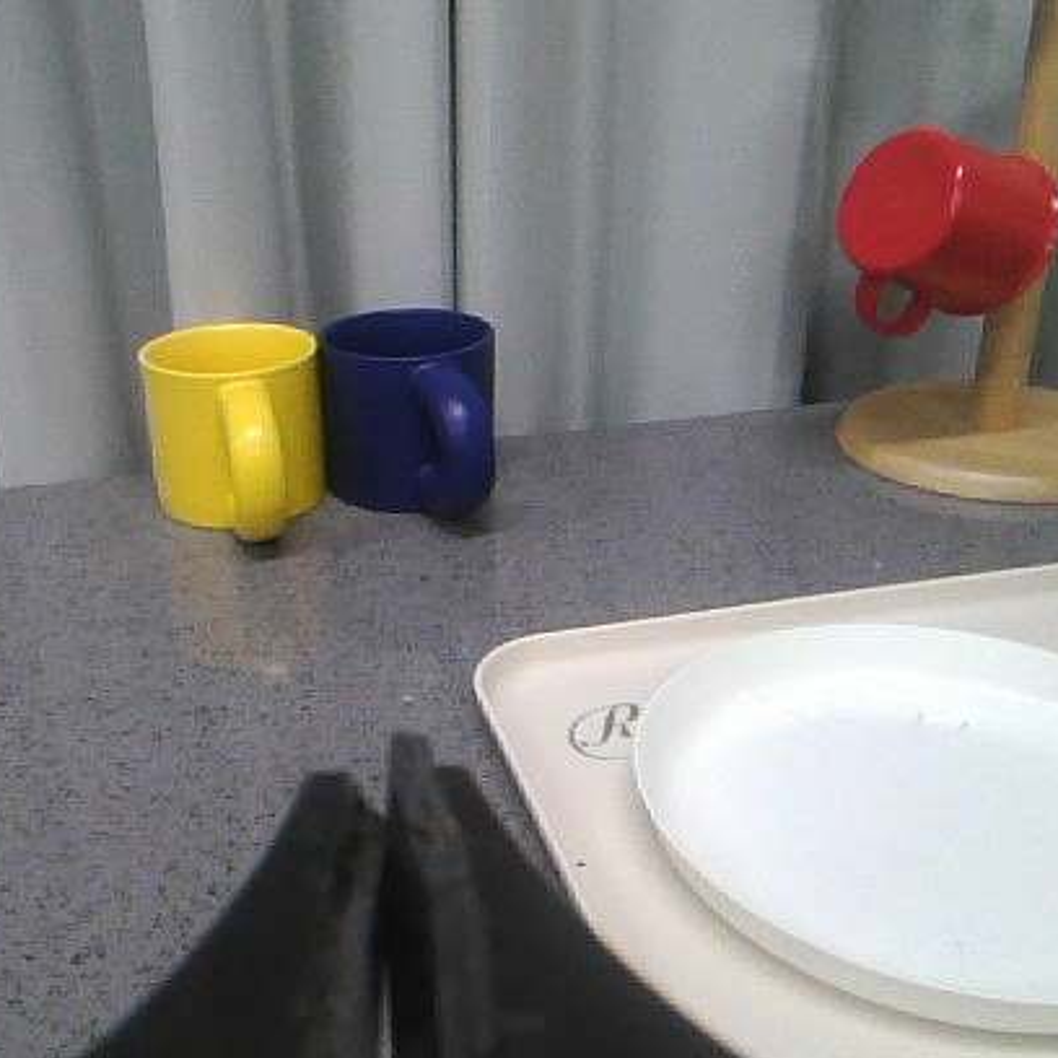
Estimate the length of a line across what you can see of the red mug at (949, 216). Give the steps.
Physical size ≈ 8.8 cm
Edge pixels: (924, 128), (976, 312)
Size in the image = √((976 - 924)² + (312 - 128)²) = 191 px
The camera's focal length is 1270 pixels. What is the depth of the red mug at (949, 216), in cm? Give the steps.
Depth = focal length × physical size / size in the image = 1270 × 8.8 / 191 = 58.5 cm
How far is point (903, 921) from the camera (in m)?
0.361
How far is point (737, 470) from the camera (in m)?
0.663
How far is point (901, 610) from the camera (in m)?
0.515
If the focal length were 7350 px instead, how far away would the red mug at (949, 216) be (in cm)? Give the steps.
Depth = focal length × physical size / size in the image = 7350 × 8.8 / 191 = 338.6 cm
